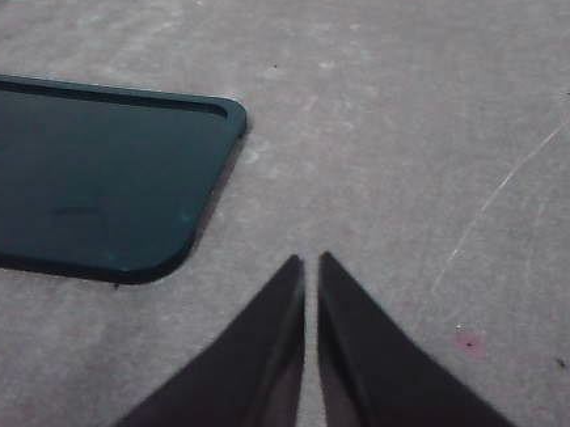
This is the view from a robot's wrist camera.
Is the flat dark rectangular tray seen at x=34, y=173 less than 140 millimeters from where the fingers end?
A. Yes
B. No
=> B
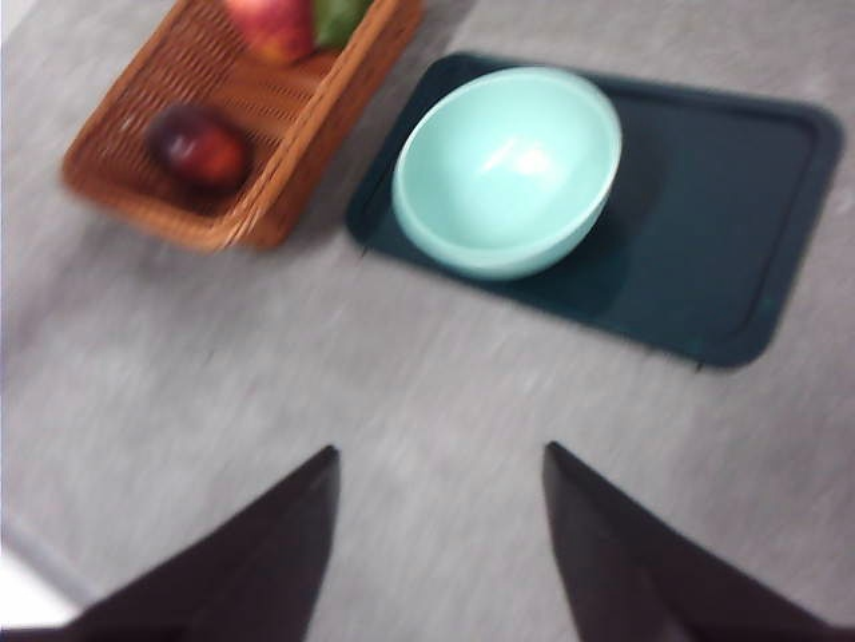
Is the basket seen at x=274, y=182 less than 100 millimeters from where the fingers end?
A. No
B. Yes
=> A
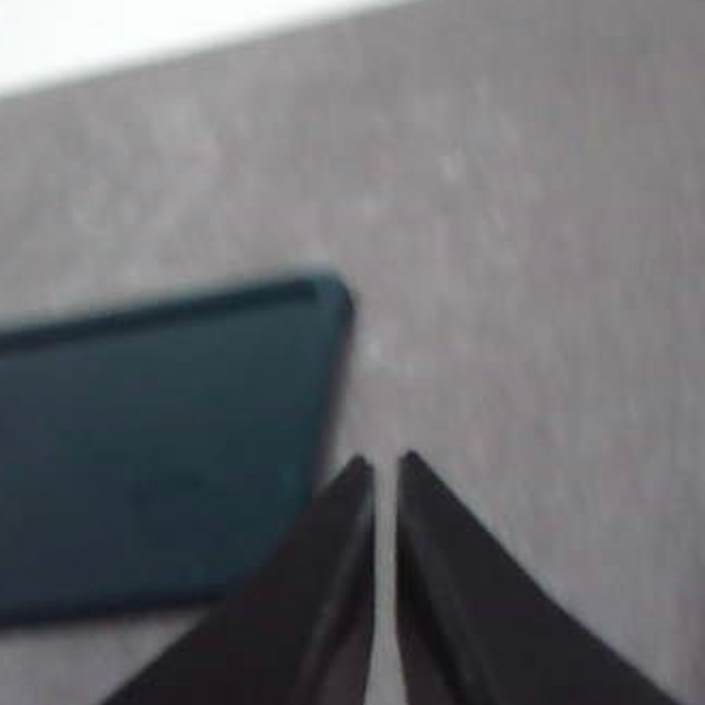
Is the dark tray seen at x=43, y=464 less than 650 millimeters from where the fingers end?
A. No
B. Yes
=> B
